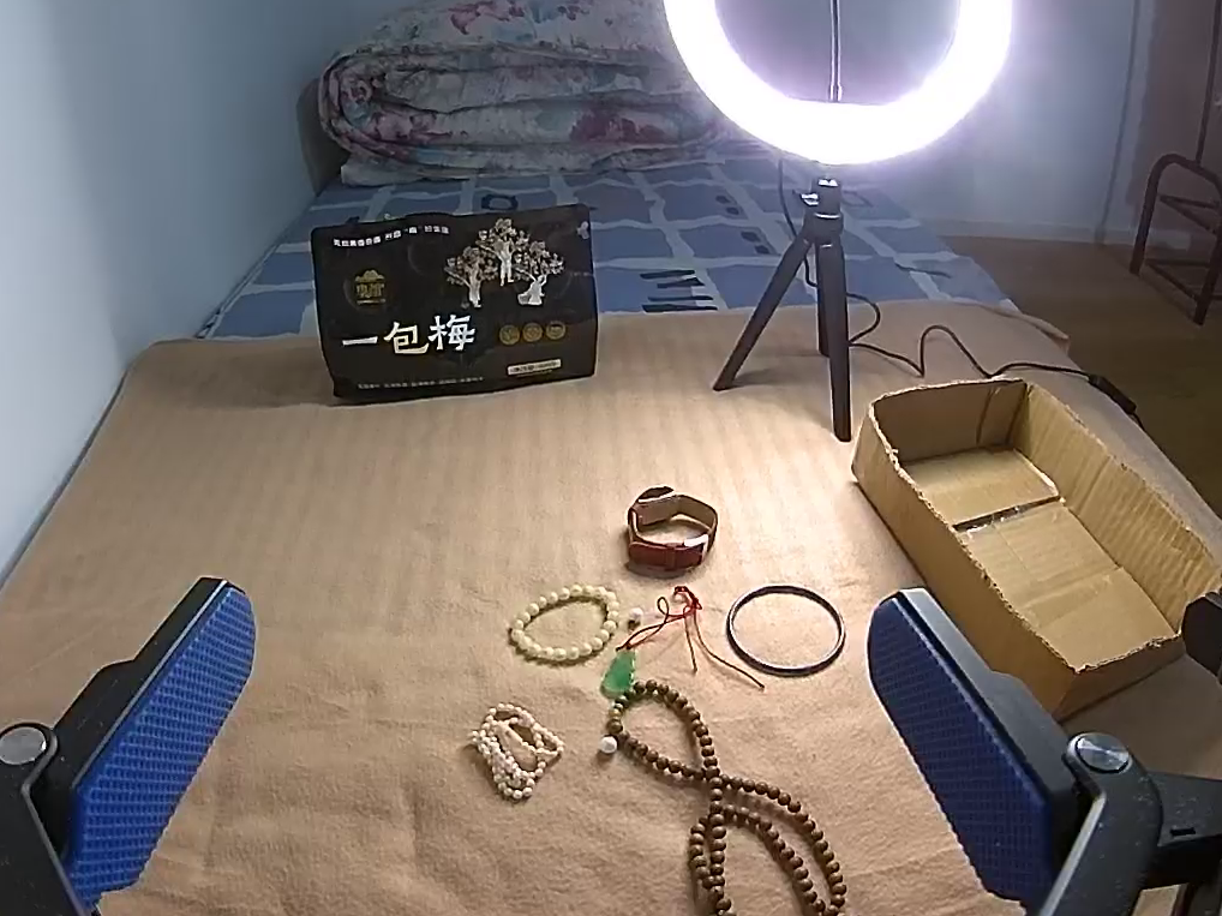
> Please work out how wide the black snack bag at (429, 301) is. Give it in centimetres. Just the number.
15
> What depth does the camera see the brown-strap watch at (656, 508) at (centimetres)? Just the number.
48
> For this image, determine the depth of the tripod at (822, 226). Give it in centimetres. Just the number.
54
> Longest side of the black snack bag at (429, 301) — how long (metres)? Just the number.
0.23
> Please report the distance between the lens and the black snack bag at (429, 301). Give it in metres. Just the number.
0.60
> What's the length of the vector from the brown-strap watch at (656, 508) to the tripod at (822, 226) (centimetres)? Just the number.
26
